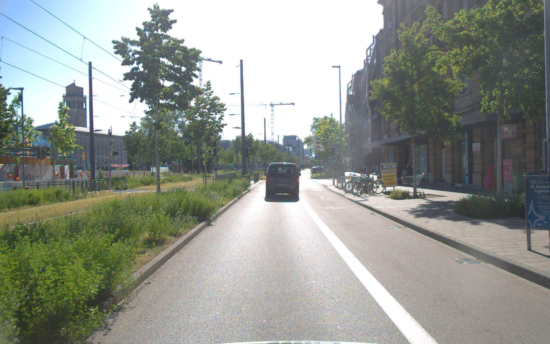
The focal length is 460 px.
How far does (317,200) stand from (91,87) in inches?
933

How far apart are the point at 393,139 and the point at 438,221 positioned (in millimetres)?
23270

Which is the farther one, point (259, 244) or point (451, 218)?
point (451, 218)

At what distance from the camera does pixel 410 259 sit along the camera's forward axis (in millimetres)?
8112

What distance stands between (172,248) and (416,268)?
413 centimetres

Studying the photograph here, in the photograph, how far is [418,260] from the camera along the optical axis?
8.02 metres

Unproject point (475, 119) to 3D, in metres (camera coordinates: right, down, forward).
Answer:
(9.12, -2.22, 21.50)

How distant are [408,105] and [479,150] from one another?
232 inches

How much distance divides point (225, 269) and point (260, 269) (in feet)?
1.79

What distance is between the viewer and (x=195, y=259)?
784 cm

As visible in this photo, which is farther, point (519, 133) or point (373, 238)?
point (519, 133)

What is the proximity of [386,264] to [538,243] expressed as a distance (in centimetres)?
311

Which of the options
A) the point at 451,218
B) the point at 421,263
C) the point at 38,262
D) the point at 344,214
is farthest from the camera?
the point at 344,214

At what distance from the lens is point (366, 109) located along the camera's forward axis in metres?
77.5

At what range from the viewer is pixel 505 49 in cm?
1260

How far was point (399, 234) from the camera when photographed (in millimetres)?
11180

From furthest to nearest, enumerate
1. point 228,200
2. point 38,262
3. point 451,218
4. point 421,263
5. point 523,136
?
1. point 523,136
2. point 228,200
3. point 451,218
4. point 421,263
5. point 38,262

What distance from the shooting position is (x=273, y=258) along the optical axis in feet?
26.4

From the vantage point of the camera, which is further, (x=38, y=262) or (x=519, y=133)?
(x=519, y=133)

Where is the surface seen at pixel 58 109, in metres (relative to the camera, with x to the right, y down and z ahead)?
(-23.70, -6.13, 49.60)

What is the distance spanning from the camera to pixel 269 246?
923 cm

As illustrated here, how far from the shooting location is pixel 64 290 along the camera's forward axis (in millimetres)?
3724

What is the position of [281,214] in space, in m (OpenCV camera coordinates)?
(0.07, 1.45, 15.57)
